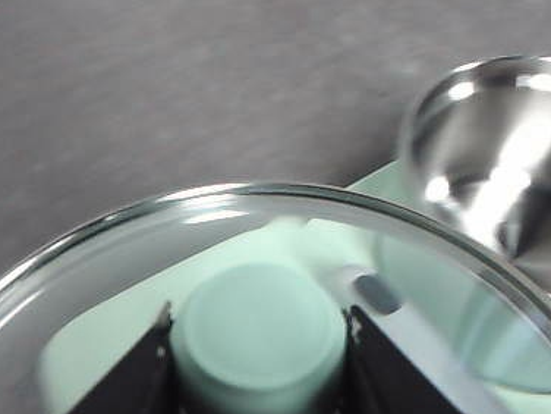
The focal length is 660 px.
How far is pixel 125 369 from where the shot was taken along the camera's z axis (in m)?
0.10

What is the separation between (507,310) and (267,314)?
0.08 metres

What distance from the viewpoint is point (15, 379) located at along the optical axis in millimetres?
159

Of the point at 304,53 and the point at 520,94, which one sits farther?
the point at 304,53

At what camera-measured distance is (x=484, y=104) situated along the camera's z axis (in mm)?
364

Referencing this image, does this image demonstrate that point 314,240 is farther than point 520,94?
No

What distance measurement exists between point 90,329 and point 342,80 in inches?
16.38

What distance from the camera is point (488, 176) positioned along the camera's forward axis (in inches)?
15.61

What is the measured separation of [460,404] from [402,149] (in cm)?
18.1

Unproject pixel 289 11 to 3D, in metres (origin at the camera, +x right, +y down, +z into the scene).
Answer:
(0.013, -0.176, 0.592)

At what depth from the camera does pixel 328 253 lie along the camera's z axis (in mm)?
186

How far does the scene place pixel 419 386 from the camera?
9.2 cm

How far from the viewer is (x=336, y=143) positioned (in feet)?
1.66

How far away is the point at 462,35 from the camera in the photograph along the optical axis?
581 millimetres

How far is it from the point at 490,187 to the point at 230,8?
1.001 feet

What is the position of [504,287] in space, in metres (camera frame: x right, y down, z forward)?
(0.058, 0.020, 0.172)

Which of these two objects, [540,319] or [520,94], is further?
[520,94]

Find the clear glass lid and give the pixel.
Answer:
(46, 328)
